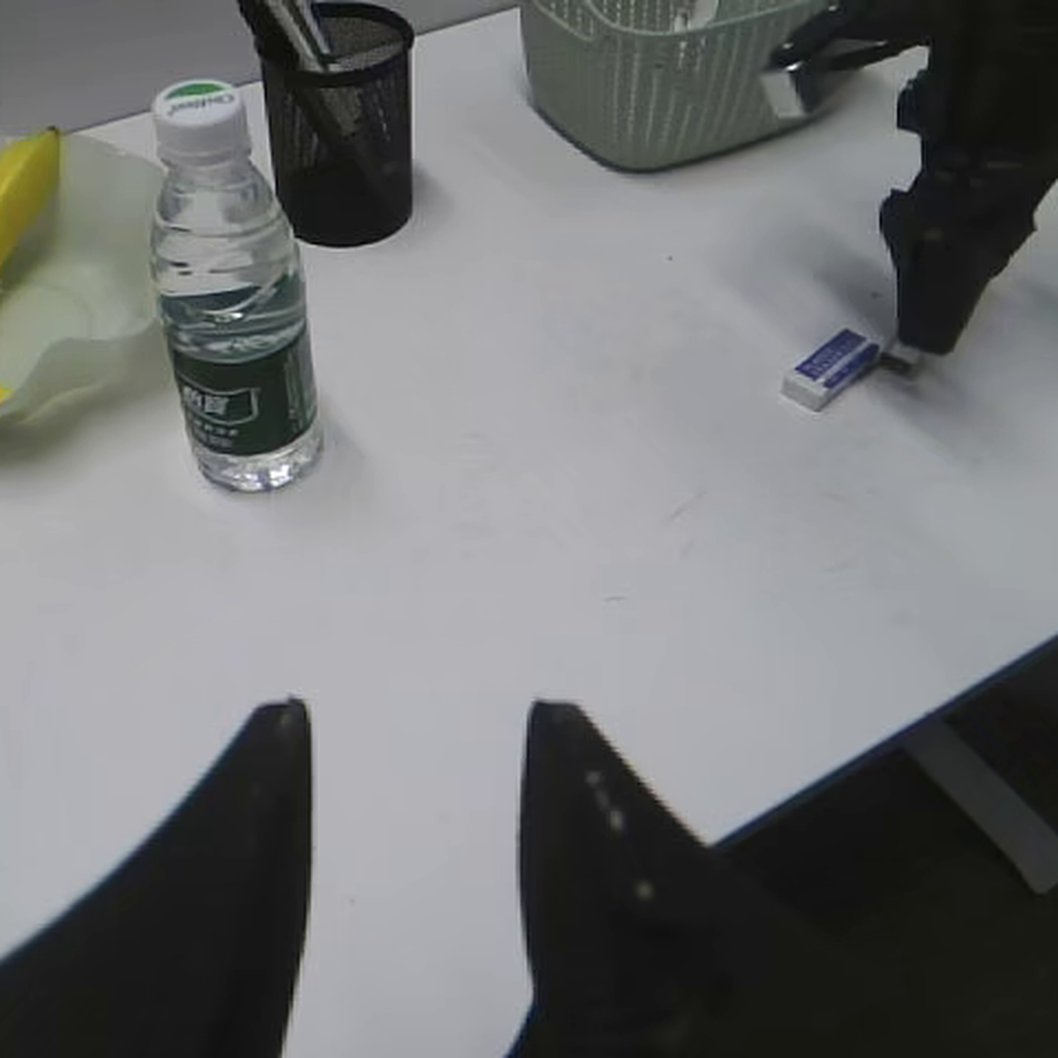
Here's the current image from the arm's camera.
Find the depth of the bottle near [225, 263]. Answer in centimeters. I'd estimate 39.9 cm.
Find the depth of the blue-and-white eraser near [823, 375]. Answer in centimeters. I'd estimate 50.5 cm.
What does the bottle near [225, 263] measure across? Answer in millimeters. Approximately 54 mm.
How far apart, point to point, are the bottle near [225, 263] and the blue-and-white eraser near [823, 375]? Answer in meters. Just about 0.283 m.
